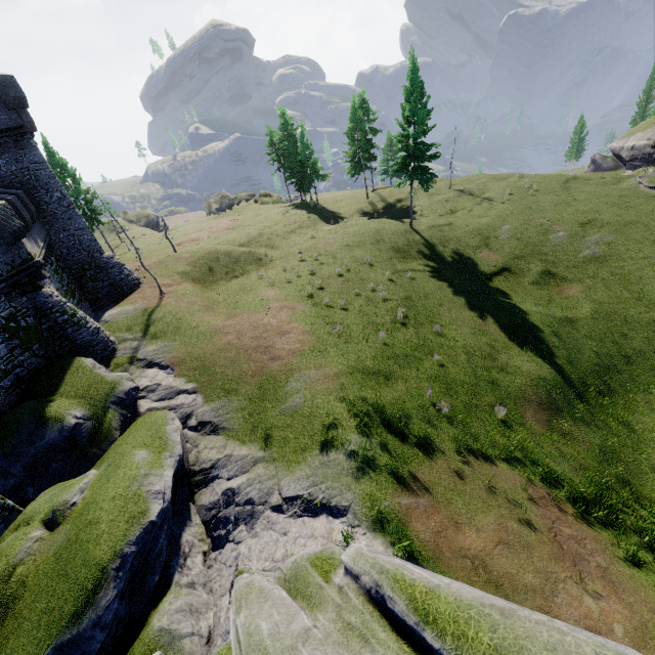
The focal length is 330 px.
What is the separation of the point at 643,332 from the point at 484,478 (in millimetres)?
18653

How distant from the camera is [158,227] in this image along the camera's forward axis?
75062 mm

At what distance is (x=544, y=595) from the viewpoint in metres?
9.66

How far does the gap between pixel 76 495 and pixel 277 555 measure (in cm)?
810

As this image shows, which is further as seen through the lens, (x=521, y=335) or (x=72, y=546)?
(x=521, y=335)

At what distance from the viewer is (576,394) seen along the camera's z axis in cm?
1948

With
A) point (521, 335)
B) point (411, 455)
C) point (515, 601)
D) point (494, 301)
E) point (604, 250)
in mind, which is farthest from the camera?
point (604, 250)

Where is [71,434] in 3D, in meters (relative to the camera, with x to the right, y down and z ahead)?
(-12.61, 5.26, 16.11)

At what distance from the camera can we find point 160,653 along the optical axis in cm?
883

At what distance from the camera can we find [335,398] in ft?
50.1

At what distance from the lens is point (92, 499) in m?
11.7

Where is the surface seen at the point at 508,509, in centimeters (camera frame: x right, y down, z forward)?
(680, 684, 1233)

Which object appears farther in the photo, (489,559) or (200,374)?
(200,374)

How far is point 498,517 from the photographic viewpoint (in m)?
11.9

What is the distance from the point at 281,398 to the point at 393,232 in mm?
25373

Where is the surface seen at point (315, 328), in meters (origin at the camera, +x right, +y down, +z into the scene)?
(-0.75, 0.03, 20.91)

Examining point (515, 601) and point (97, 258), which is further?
point (97, 258)

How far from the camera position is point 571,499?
1357cm

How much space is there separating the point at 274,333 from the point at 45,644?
14937 mm

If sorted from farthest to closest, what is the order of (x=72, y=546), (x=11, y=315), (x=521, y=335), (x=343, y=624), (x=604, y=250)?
(x=604, y=250)
(x=521, y=335)
(x=11, y=315)
(x=72, y=546)
(x=343, y=624)

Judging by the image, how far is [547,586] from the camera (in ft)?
32.3

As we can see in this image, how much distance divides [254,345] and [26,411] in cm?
1152

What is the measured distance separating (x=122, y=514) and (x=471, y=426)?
593 inches
